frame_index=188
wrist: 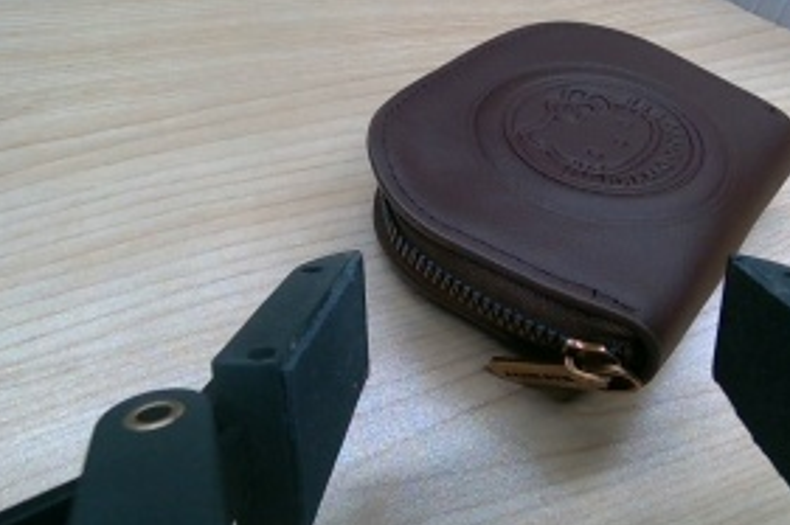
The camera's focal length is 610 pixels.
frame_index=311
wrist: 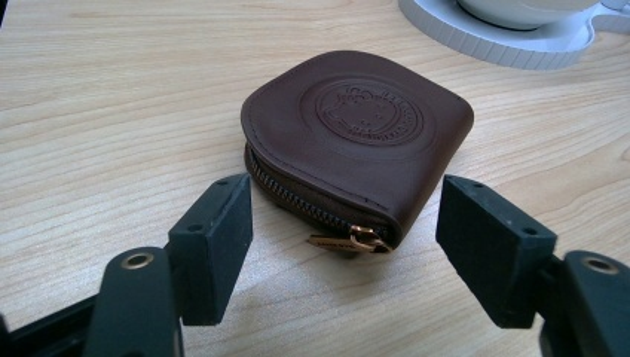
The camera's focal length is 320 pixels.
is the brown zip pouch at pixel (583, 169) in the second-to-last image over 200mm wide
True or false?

False

